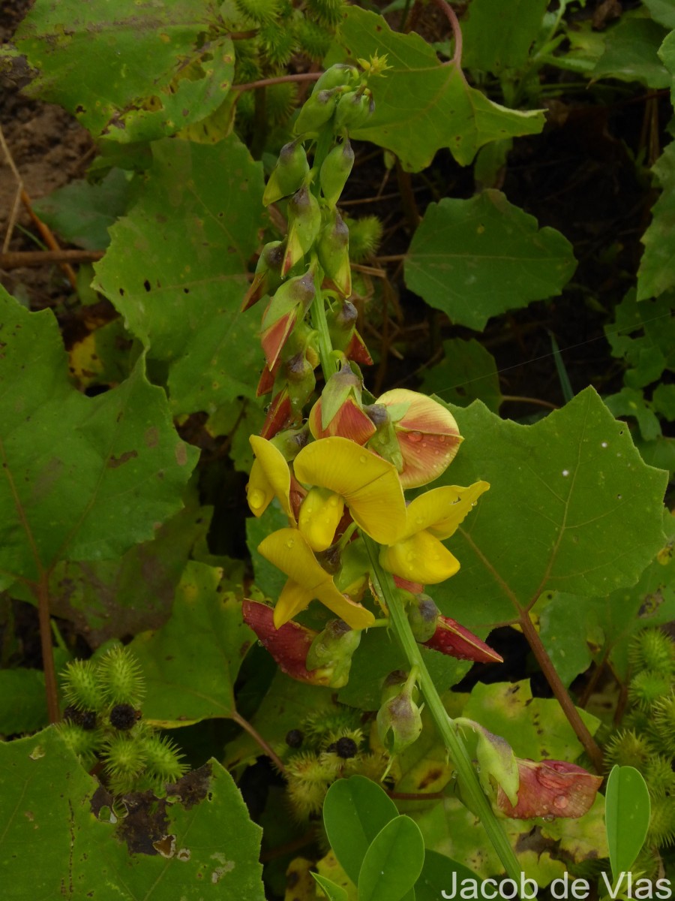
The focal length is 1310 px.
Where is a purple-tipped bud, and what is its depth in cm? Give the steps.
Pixel: (336, 252)
Opposite edges: (329, 210), (345, 296)
Apparent size = sqrt((345 - 329)^2 + (296 - 210)^2) = 87 px
Physical size ≈ 1.9 cm
Distance from the camera = focal length * physical size / apparent size = 1310 * 1.9 / 87 = 28.6 cm
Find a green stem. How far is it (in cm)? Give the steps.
Pixel: (441, 715)
Opposite edges: (365, 537), (517, 883)
Apparent size = sqrt((517 - 365)^2 + (883 - 537)^2) = 378 px
Physical size ≈ 7.8 cm
Distance from the camera = focal length * physical size / apparent size = 1310 * 7.8 / 378 = 27.0 cm
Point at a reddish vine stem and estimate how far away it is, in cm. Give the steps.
Pixel: (559, 692)
Opposite edges: (520, 616), (601, 771)
Apparent size = sqrt((601 - 520)^2 + (771 - 616)^2) = 175 px
Physical size ≈ 4.5 cm
Distance from the camera = focal length * physical size / apparent size = 1310 * 4.5 / 175 = 33.7 cm
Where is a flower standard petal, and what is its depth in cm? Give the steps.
Pixel: (307, 581)
Opposite edges: (265, 539), (365, 628)
Apparent size = sqrt((365 - 265)^2 + (628 - 539)^2) = 134 px
Physical size ≈ 2.7 cm
Distance from the camera = focal length * physical size / apparent size = 1310 * 2.7 / 134 = 26.4 cm
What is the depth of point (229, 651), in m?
0.376
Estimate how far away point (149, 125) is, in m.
0.379
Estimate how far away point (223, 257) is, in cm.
40.7
